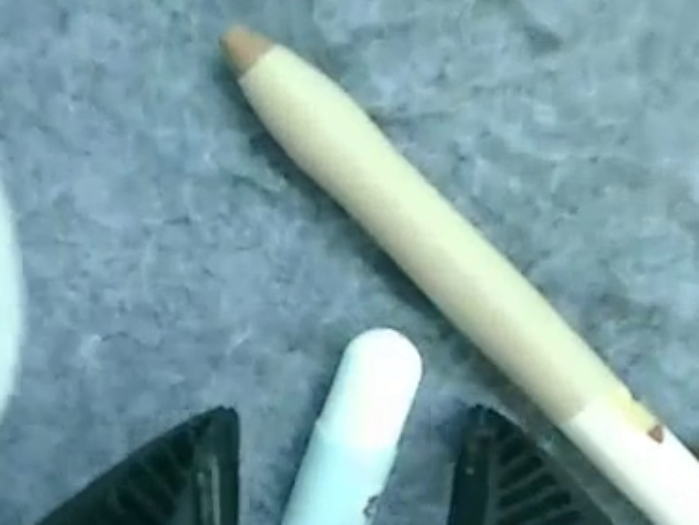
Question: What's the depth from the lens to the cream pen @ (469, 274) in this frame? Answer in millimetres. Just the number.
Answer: 114

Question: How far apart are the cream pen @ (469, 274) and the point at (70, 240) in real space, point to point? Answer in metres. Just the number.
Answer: 0.057

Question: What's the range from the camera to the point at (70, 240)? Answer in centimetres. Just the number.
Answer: 12.1

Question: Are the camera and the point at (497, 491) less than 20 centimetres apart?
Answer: yep

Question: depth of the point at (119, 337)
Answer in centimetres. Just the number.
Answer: 12.3

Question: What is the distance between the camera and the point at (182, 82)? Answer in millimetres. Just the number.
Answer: 117

